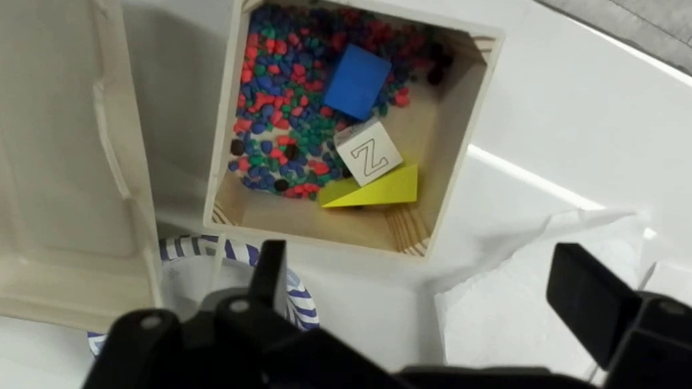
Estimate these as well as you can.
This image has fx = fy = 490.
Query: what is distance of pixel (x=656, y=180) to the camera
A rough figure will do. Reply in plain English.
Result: From where the picture was taken, pixel (x=656, y=180) is about 34 cm away.
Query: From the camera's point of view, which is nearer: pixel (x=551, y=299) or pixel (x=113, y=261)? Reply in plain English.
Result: In the comparison between pixel (x=551, y=299) and pixel (x=113, y=261), the closer to the camera is pixel (x=551, y=299).
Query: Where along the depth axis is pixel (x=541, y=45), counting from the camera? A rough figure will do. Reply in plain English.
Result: From the viewpoint of this photo, pixel (x=541, y=45) is 30 cm away.
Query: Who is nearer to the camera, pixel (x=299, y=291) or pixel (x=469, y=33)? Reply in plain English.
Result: Between pixel (x=299, y=291) and pixel (x=469, y=33), the one that comes first in depth is pixel (x=469, y=33).
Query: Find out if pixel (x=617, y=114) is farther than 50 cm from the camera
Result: no
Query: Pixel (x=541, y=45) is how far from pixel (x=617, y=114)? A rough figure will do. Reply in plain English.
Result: The estimated distance from pixel (x=541, y=45) to pixel (x=617, y=114) is 7 cm.
